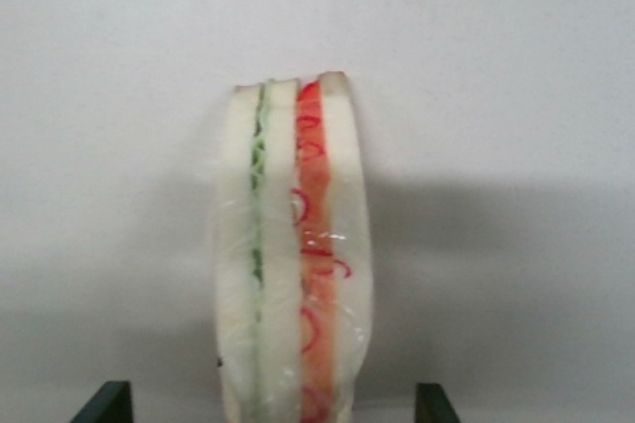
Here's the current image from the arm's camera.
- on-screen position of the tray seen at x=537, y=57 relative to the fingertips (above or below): above
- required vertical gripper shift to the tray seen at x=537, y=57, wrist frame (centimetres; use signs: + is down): -11
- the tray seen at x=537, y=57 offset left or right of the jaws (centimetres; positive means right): 10
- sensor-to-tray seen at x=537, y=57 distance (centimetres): 21
